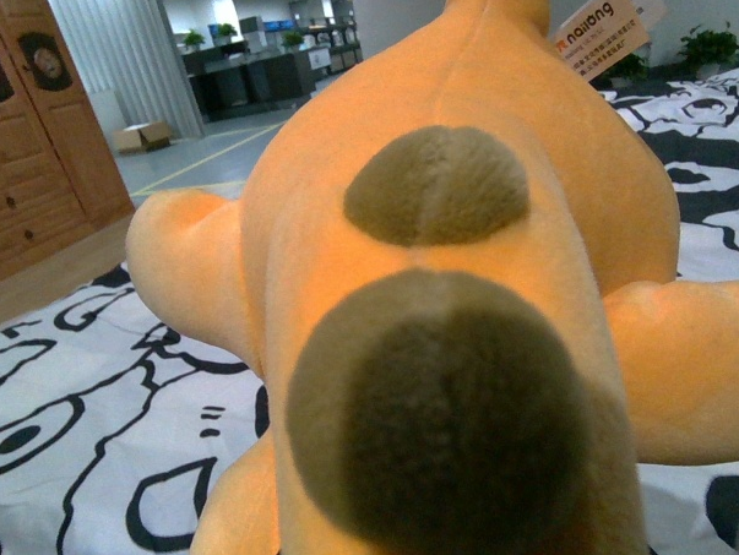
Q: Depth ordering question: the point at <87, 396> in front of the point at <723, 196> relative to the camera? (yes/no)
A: Yes.
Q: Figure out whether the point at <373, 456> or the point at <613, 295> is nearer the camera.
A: Looks like the point at <373, 456>.
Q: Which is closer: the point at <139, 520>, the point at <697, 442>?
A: The point at <697, 442> is in front.
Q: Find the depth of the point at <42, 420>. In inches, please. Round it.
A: Estimated at 17 inches.
